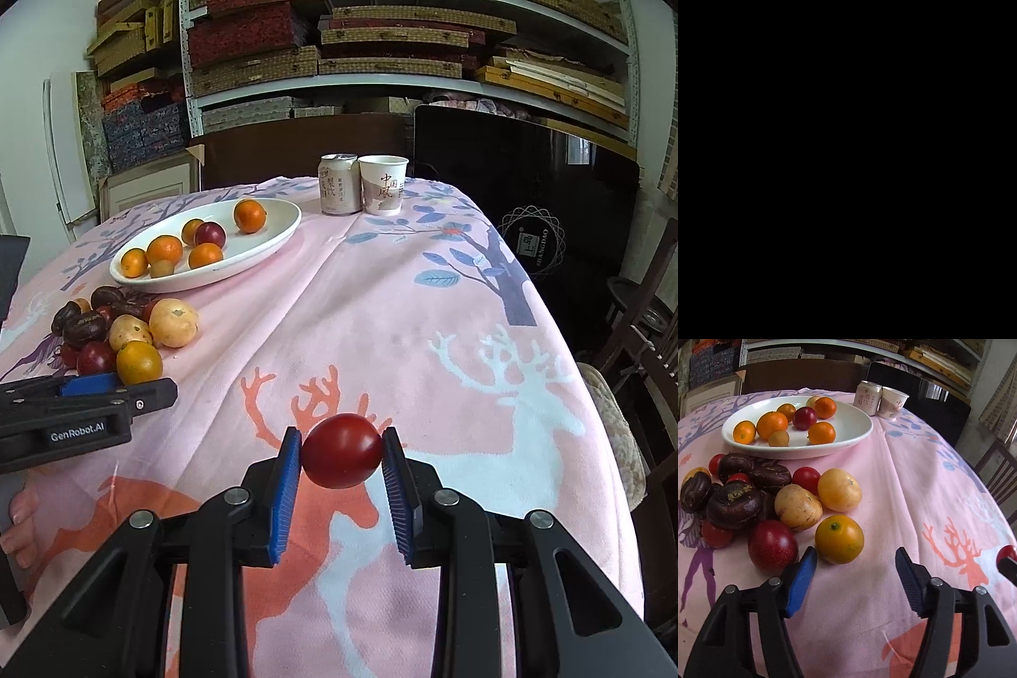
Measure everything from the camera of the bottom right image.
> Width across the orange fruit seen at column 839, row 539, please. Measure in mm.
approximately 36 millimeters
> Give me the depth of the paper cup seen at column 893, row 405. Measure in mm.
approximately 335 millimeters
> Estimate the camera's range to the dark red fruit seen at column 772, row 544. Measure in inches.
approximately 3.5 inches
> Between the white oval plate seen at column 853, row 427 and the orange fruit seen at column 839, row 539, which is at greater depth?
the white oval plate
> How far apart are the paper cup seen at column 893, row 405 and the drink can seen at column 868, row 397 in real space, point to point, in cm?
approximately 6.6 centimeters
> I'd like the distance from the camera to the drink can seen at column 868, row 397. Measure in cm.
approximately 31.9 centimeters
